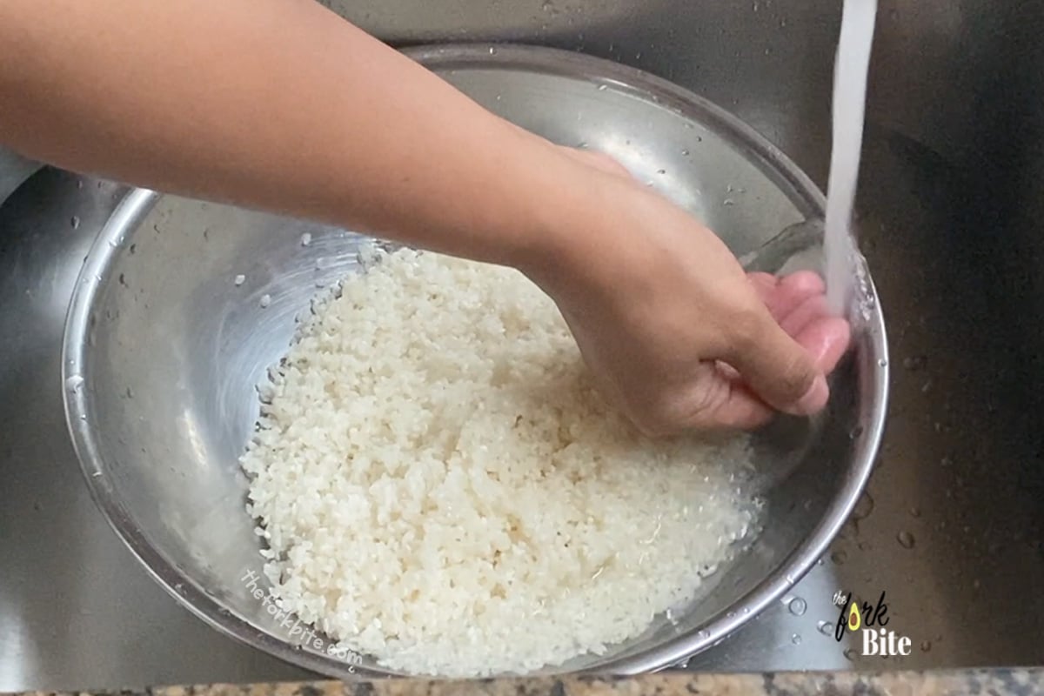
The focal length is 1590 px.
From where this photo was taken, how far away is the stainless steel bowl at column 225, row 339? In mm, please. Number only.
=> 674
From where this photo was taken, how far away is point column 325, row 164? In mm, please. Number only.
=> 437
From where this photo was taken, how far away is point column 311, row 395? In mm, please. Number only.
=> 660
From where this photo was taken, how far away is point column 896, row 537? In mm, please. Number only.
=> 655
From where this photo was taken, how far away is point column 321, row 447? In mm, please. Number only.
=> 640
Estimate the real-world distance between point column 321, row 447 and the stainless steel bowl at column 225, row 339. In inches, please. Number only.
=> 2.8
